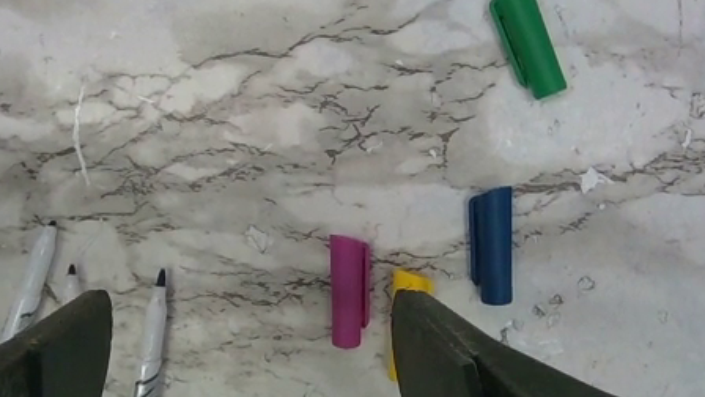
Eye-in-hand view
Which of the purple cap located at (348, 254) or the blue cap located at (491, 246) would come nearer the other if slid leftward in the camera's view?
Answer:
the blue cap
Setting something down next to the purple cap located at (348, 254) but not between the purple cap located at (348, 254) and the blue cap located at (491, 246), which side of the purple cap located at (348, 254) should it go, right or left?
Answer:
left
